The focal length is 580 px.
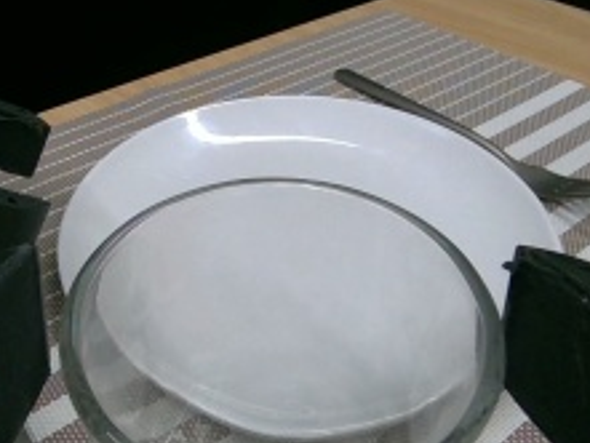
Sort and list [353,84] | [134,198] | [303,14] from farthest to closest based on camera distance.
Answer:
[303,14]
[353,84]
[134,198]

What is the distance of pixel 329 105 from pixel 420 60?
117 millimetres

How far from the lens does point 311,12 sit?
1373mm

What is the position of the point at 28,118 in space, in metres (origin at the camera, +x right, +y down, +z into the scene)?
(-0.099, -0.038, 0.206)

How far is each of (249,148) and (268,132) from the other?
0.01 metres

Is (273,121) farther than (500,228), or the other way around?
(273,121)

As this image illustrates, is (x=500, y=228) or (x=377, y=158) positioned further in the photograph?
(x=377, y=158)

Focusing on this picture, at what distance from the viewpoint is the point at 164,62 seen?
47.11 inches

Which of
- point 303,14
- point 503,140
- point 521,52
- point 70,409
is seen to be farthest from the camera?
point 303,14

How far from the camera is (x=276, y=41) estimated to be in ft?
1.39

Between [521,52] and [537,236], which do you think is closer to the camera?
[537,236]

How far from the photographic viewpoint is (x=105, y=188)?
25.9cm

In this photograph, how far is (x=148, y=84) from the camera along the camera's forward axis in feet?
1.22

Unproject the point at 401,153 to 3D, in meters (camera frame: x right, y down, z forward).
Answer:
(0.052, -0.033, 0.298)

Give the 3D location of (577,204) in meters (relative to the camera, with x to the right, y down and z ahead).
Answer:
(0.132, -0.008, 0.292)

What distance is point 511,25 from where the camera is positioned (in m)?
0.46

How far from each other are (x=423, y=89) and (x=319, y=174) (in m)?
0.12

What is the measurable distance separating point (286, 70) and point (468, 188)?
0.17 meters

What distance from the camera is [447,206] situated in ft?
0.89

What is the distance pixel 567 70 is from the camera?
40.2 cm

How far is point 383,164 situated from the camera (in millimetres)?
297

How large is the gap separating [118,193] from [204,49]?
3.447ft

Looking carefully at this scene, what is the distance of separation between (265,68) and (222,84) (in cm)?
3.5
